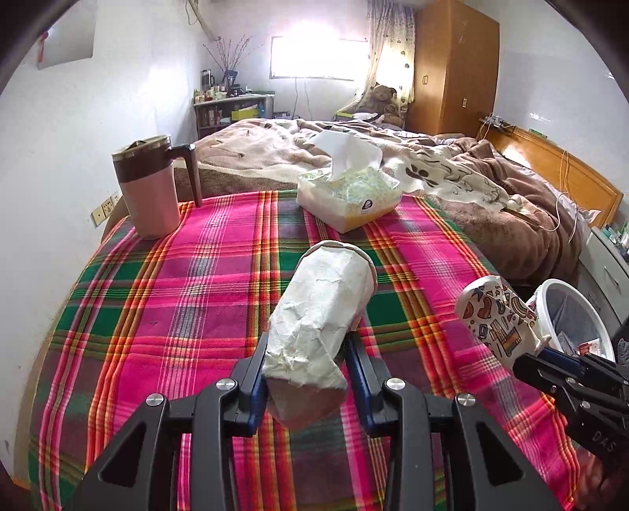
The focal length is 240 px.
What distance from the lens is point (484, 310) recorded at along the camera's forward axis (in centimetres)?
13.4

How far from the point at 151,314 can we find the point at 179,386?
8.3 cm

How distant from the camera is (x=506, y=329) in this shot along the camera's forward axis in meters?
0.122

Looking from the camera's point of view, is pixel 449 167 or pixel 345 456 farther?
pixel 449 167

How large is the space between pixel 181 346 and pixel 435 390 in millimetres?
209

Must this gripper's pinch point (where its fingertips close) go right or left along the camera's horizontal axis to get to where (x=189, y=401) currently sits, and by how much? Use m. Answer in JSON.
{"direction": "left", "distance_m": 0.044}

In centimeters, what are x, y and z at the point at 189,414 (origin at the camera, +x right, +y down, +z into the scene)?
(-4.1, 4.7, 6.4)

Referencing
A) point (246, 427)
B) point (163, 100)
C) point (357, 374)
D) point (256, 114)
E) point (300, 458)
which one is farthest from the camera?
point (256, 114)

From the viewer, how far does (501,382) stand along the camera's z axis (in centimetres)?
15.3

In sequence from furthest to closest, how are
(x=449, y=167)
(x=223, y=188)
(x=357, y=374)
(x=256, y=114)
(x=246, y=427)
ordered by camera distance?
(x=256, y=114), (x=449, y=167), (x=223, y=188), (x=357, y=374), (x=246, y=427)

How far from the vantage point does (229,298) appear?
0.216 meters

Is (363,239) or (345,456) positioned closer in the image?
(345,456)

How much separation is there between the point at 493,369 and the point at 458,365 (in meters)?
0.042

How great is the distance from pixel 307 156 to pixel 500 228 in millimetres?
619

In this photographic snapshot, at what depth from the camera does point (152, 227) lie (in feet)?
0.904

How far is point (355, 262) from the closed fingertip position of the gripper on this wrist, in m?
0.048

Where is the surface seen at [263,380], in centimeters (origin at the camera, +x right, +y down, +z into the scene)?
(-1.8, 3.9, 8.4)

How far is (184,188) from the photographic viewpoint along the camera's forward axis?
48.1 cm

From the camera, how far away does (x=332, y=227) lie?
0.306 metres

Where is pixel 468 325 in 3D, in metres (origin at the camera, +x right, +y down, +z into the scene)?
(0.110, 0.035, 0.142)

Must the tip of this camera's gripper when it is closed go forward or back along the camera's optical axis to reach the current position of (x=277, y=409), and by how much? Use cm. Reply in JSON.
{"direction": "back", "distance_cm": 4.2}

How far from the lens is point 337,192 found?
0.943 feet

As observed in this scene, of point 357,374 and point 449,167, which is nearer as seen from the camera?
point 357,374

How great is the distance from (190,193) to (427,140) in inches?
59.53

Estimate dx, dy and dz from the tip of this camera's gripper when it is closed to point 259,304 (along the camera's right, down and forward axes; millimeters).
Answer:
(-47, -9, 83)

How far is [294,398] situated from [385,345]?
0.125 metres

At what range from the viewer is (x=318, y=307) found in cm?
10.1
